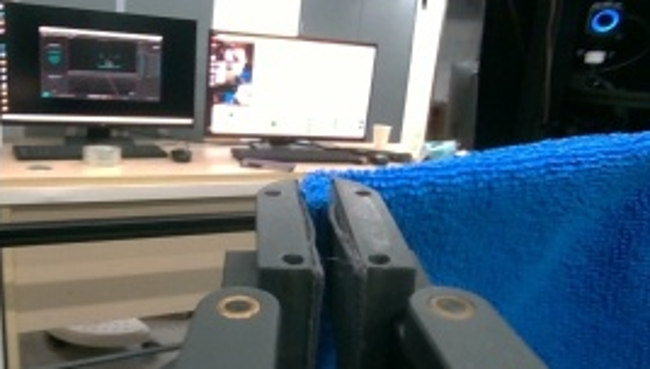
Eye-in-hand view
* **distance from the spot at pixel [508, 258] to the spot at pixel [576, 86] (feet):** 5.1
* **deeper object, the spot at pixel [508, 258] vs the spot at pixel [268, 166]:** spot at pixel [268, 166]
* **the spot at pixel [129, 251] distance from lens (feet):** 4.5
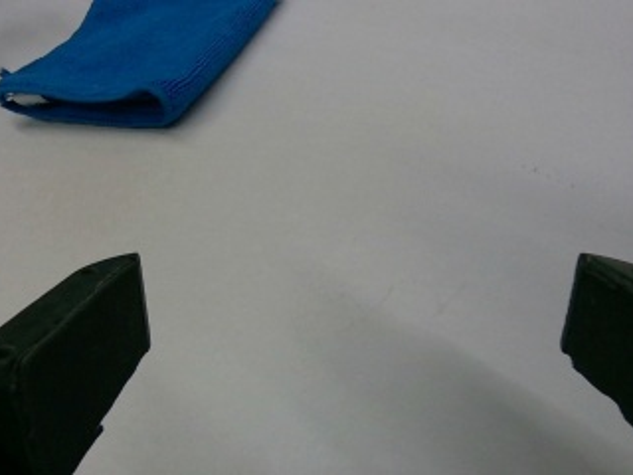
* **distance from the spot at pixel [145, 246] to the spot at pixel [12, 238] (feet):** 0.3
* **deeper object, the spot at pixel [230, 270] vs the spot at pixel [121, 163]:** spot at pixel [121, 163]
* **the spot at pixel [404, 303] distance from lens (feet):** 0.5
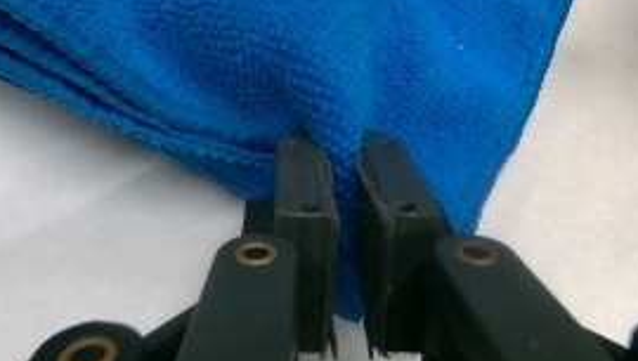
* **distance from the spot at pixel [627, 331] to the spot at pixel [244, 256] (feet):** 0.3
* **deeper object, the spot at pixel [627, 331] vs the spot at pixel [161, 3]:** spot at pixel [627, 331]
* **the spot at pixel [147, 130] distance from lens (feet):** 0.3
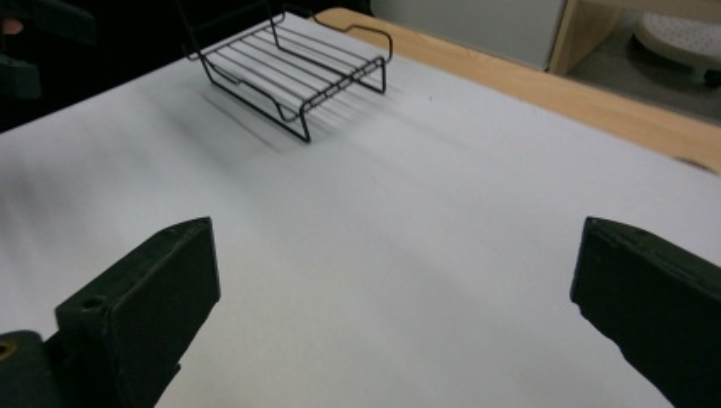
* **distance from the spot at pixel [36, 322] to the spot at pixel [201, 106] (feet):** 0.9
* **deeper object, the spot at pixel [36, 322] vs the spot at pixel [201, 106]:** spot at pixel [201, 106]
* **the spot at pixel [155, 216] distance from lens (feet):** 1.0
